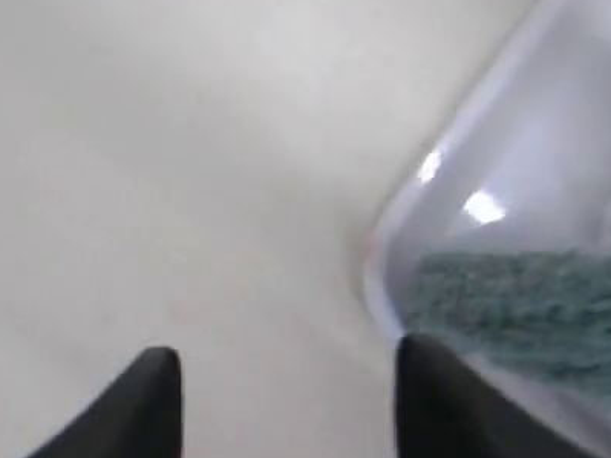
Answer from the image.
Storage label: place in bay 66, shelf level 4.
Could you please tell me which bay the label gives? The label gives bay 66.
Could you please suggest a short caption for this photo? Green cloth in a pale container
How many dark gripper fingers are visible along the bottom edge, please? Two
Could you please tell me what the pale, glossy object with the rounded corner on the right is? A plastic tray or bin
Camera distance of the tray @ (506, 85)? 23.5 cm
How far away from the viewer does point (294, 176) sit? 24.5 cm
